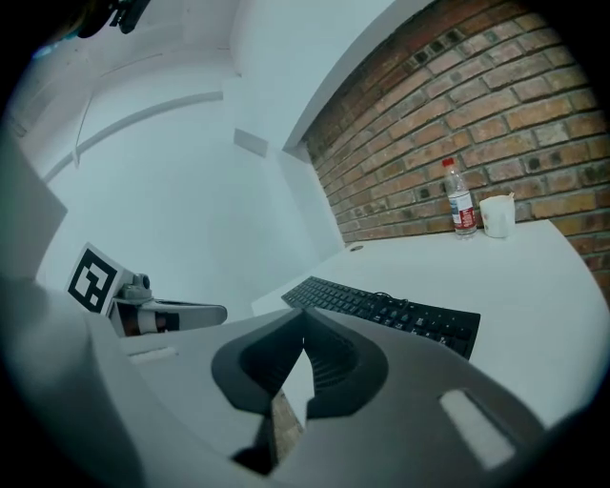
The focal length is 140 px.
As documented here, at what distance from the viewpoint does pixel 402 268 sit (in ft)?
1.105

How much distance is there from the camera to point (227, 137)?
750 millimetres

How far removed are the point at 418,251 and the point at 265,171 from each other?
88.3cm

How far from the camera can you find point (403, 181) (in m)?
0.446

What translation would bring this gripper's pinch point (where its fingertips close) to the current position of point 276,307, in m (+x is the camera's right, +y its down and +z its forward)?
(-0.079, 0.152, 0.307)

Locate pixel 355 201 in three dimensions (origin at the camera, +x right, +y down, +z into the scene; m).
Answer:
(0.248, -0.188, 0.672)

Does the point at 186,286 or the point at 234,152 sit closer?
the point at 186,286

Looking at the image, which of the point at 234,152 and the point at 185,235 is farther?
the point at 234,152

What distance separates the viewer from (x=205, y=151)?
2.287 ft

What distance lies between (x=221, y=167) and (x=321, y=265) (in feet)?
2.606

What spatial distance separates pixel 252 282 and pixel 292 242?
328 mm

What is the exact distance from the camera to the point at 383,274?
0.355 meters

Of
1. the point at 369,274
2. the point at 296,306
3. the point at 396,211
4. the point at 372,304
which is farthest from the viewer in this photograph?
the point at 396,211

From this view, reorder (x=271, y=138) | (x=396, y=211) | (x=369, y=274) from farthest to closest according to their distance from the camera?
(x=271, y=138) → (x=396, y=211) → (x=369, y=274)

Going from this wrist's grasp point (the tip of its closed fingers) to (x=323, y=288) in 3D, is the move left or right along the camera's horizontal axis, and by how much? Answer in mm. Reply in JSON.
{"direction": "right", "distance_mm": 56}

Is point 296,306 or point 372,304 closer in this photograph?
point 372,304

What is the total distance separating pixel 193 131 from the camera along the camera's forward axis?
0.661m

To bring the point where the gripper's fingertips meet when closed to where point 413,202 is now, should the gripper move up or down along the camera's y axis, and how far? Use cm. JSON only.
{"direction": "up", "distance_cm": 19.0}

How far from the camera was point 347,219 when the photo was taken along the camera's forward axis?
2.515 ft

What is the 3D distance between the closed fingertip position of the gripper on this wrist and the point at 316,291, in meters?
0.283

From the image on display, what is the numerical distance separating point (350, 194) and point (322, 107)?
0.438 metres

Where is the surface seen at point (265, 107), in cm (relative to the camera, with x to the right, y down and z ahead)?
(-22.7, -76.2, 64.0)

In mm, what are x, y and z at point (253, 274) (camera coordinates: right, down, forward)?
(-291, 190, 773)

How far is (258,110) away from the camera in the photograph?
0.688m

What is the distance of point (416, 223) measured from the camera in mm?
463

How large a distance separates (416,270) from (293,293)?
34.1 centimetres

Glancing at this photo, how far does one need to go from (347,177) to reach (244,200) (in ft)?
1.877
